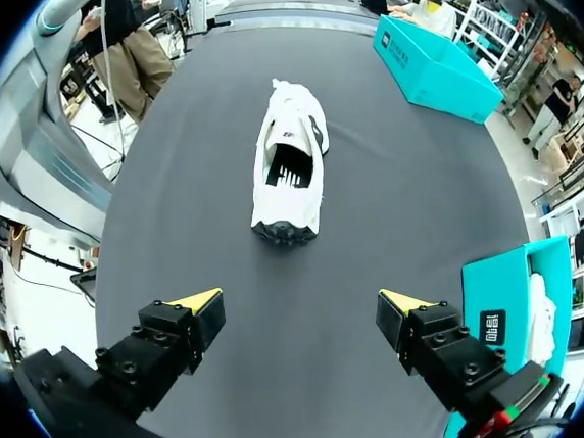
Operator: Okay, the point at (299, 291) versus the point at (186, 84): which one's closer to the camera?
Robot: The point at (299, 291)
Operator: Would you say the point at (240, 107) lies more than 60 centimetres from where the camera is? True or false?
Robot: False
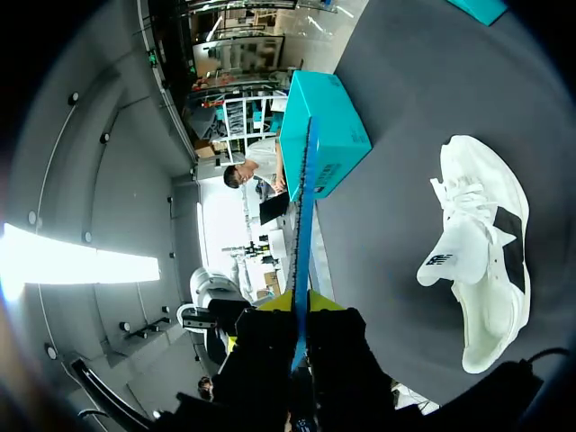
Operator: Okay, the point at (271, 82) versus the point at (242, 217): which one's closer to the camera?
Robot: The point at (271, 82)
Operator: Would you say the point at (386, 182) lies more than 20 centimetres from where the camera is? True or false?
Robot: True
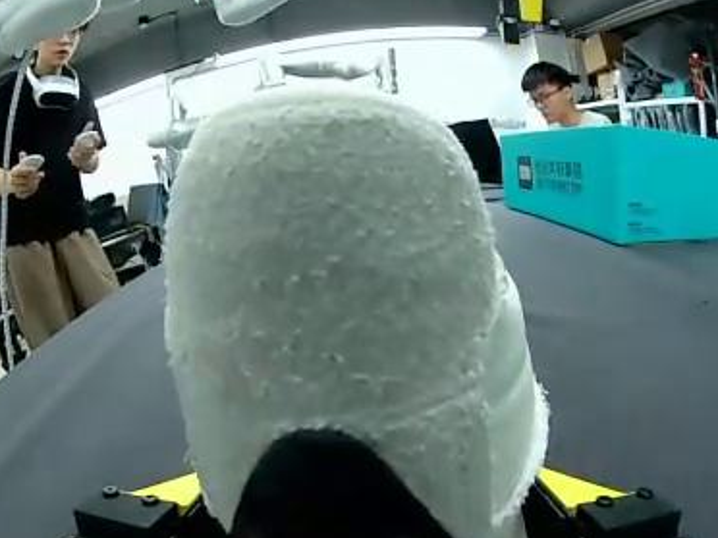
Operator: Okay, the point at (236, 74) versus the point at (487, 122): which one's closer to the camera?
Robot: The point at (487, 122)
Operator: Would you say the point at (114, 363) lies more than 40 centimetres from where the camera is? True or false?
Robot: False
